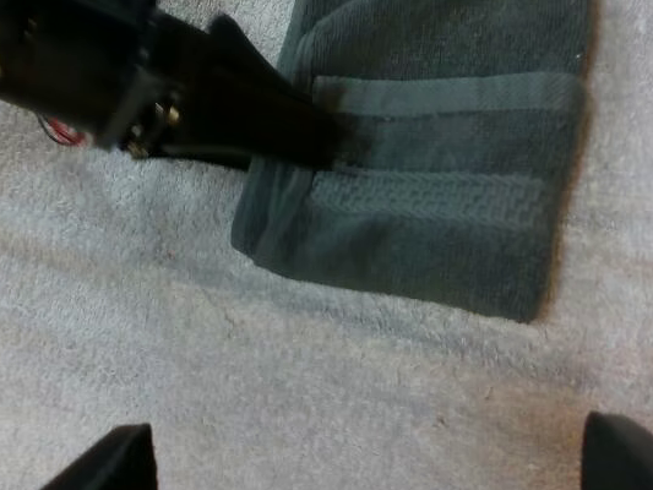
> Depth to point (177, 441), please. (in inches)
Approximately 14.9 inches.
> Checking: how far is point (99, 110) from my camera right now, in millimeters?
Approximately 279 millimeters.
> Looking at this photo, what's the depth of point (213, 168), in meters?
Approximately 0.395 meters.
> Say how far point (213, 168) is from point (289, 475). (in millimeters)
Approximately 161 millimeters.
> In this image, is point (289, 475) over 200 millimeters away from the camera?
Yes.
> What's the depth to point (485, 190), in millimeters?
Approximately 328 millimeters.
